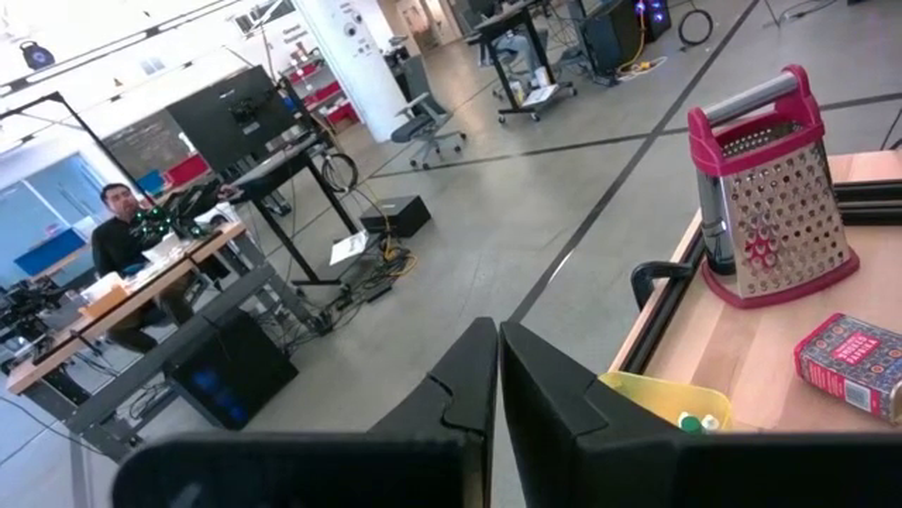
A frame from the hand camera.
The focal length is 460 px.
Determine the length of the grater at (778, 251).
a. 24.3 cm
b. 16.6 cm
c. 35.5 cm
a

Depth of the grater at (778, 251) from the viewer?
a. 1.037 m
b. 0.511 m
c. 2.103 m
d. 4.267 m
b

